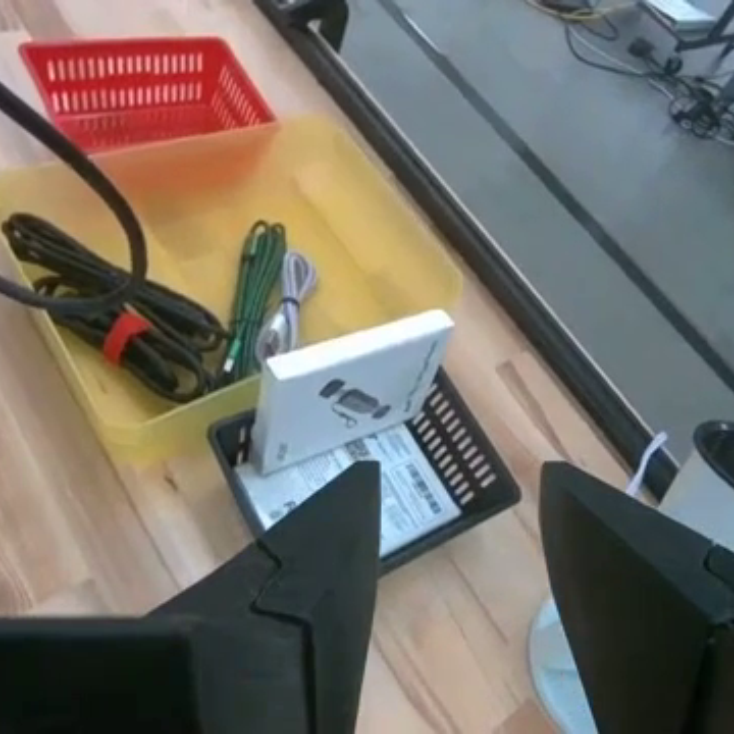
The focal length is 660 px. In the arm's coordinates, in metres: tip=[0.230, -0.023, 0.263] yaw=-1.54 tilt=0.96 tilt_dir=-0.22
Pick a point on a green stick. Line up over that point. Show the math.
Green stick: pixel (257, 276)
Spot straight below the gripper: (234, 687)
Error right in the image ≈ -0.019 m (as if seen from straight overhead; perspective puts the point's pixel right of the landing spot)
Error up in the image ≈ 0.265 m
Image right, in the arm's axes = (cos(yaw), sin(yaw)) = (cos(-1.54), sin(-1.54)) = (0.031, -1.000)
Image up, in the arm's axes = (-sin(yaw), cos(yaw)) = (1.000, 0.031)
Move = error right × image right + error up × image up = -0.019 × (0.031, -1.000) + 0.265 × (1.000, 0.031) = (0.264, 0.027) m
New position = tip + move = (0.230, -0.023) + (0.264, 0.027) = (0.494, 0.004) m
Length of the move = √(0.264² + 0.027²) = 0.265 m
Already lined up (within 0.02 m)? 0.265 ≥ 0.02, so no
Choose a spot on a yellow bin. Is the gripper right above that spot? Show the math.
Yellow bin: pixel (359, 204)
Spot straight below the gripper: (234, 687)
Error right in the image ≈ 0.049 m
Error up in the image ≈ 0.346 m
Image right, in the arm's axes = (cos(yaw), sin(yaw)) = (cos(-1.54), sin(-1.54)) = (0.031, -1.000)
Image up, in the arm's axes = (-sin(yaw), cos(yaw)) = (1.000, 0.031)
Move = error right × image right + error up × image up = 0.049 × (0.031, -1.000) + 0.346 × (1.000, 0.031) = (0.348, -0.038) m
New position = tip + move = (0.230, -0.023) + (0.348, -0.038) = (0.578, -0.061) m
Length of the move = √(0.348² + (-0.038)²) = 0.350 m
Lined up (within 0.02 m)? 0.350 ≥ 0.02, so no
